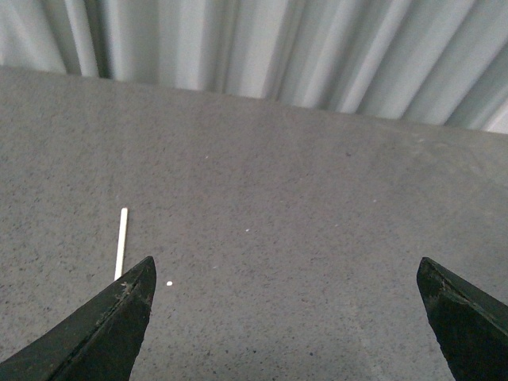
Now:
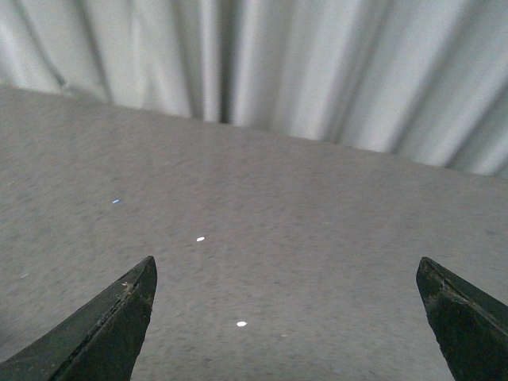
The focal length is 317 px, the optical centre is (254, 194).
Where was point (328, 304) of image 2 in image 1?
[211, 219]
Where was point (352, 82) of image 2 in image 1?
[225, 30]
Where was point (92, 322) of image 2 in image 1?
on the gripper
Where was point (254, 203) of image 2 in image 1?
[138, 146]
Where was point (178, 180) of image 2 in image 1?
[55, 132]
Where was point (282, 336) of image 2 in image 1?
[169, 249]
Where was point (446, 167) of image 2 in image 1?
[318, 107]
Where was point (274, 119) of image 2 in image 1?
[157, 72]
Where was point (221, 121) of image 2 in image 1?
[99, 76]
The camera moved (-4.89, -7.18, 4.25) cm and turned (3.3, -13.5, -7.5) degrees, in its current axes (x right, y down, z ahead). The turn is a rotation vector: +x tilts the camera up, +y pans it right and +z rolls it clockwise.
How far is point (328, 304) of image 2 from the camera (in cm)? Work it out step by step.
Same point in image 1: (211, 219)
Lens distortion: small
Corrected for the turn = (211, 219) rotated by (-3.3, 13.5, 7.5) degrees = (282, 236)
Disparity in y = 236 - 304 = -68 px
Pixels from centre = 236 - 194 = 42 px
Depth = (focal length * move down - pixels from centre * move ahead) / disparity = (317 * (-7.18) - 42 * 4.25) / (-68) = (-2276.06 - 178.5) / (-68) = -2454.56 / (-68) = 36.1 cm
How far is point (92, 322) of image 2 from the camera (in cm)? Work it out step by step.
Same point in image 1: it moves with the camera, so can't triangulate
Depth by eye ~ 7.0 cm
